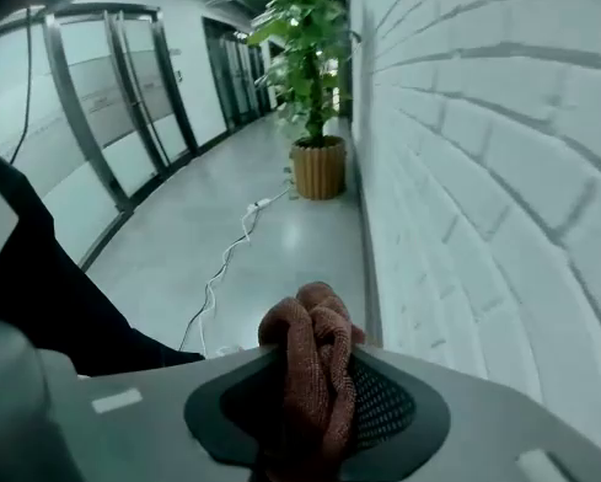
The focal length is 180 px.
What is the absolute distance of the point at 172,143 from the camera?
8.242ft

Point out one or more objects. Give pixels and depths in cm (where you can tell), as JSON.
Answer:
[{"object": "cloth", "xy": [315, 380], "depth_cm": 8.1}, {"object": "white brick wall", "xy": [509, 196]}]

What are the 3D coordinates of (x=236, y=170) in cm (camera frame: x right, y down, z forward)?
(-72.1, -79.6, 202.8)

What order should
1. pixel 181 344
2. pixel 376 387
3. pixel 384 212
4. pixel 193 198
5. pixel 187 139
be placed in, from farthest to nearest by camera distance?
pixel 187 139, pixel 193 198, pixel 181 344, pixel 384 212, pixel 376 387

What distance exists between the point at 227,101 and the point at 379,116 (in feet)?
13.239

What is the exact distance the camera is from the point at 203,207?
5.080 ft

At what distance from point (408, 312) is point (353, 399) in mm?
326

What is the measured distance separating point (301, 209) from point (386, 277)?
848mm

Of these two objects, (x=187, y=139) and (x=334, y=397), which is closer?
(x=334, y=397)

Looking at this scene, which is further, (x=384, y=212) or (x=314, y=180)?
(x=314, y=180)

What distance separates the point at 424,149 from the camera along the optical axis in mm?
276

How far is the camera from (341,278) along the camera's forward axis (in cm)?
82.2

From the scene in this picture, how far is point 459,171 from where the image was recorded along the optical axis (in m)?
0.180

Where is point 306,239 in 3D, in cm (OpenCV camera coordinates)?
(3.4, -1.1, 105.1)

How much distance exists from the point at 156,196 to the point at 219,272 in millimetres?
1908

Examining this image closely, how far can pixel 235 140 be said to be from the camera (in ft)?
10.375

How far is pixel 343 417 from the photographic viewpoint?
0.071 m

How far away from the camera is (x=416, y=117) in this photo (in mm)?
299
